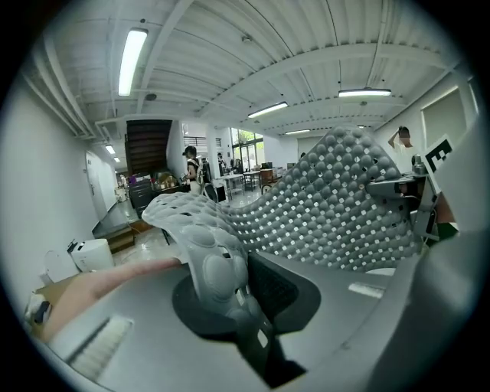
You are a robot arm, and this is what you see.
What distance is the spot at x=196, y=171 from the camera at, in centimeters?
Approx. 211.4 cm

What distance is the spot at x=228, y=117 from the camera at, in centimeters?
Approx. 340.8 cm

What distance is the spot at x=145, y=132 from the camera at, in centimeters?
Approx. 226.5 cm

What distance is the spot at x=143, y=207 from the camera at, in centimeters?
Approx. 211.7 cm

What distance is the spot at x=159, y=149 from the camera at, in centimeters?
Approx. 304.8 cm

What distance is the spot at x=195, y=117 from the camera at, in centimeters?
Approx. 260.3 cm

